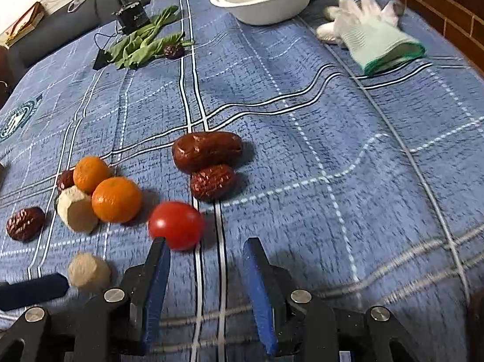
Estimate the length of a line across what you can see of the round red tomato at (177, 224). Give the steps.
Actual size ≈ 3.3 cm
Opposite edges: (152, 210), (201, 238)
Apparent size = √((201 - 152)² + (238 - 210)²) = 56 px
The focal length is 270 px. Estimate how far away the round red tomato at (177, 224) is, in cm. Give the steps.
Distance = focal length · actual size / apparent size = 270 · 3.3 / 56 = 15.9 cm
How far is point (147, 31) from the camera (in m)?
0.42
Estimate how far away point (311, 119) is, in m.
0.19
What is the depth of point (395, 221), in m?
0.11
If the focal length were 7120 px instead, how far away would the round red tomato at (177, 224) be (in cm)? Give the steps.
Distance = focal length · actual size / apparent size = 7120 · 3.3 / 56 = 419.6 cm
